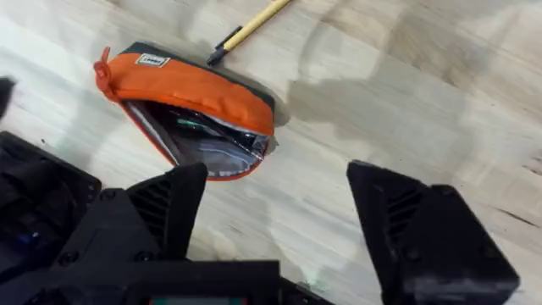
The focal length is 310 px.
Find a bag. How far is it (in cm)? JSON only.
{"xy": [190, 88], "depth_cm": 33.2}
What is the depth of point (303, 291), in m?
0.512
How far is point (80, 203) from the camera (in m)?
0.547
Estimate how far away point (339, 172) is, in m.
0.417
